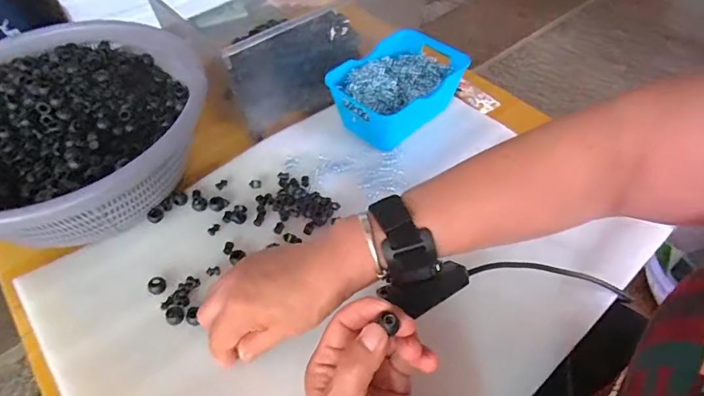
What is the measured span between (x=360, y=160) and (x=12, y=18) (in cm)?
158.6

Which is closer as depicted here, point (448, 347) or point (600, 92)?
point (448, 347)

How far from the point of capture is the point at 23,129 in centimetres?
45.6

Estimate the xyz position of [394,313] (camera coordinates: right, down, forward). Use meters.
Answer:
(0.027, 0.074, 0.296)

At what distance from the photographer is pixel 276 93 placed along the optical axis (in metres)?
0.585

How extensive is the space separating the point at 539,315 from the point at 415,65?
0.316 metres

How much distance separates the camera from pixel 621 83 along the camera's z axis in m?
1.456

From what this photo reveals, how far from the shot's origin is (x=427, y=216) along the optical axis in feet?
1.056

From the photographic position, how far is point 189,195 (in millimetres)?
495

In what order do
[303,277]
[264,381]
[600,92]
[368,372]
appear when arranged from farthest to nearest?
[600,92] → [264,381] → [303,277] → [368,372]

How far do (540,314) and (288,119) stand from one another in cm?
36.3

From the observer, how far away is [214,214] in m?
0.475

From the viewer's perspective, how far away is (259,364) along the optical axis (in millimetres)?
376

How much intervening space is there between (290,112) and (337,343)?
34.9 cm

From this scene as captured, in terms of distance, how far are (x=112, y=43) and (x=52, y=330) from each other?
1.105 feet

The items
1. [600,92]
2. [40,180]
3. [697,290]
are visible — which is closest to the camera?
[697,290]

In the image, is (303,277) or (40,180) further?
(40,180)

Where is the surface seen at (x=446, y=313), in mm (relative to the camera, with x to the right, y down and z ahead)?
(80, 98, 393)

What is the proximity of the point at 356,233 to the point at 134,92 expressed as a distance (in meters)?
0.309

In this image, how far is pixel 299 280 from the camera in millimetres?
325

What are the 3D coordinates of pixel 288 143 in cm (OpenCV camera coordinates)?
(-7.4, -6.3, 53.3)

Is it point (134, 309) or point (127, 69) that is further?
point (127, 69)

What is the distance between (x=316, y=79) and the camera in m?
0.610
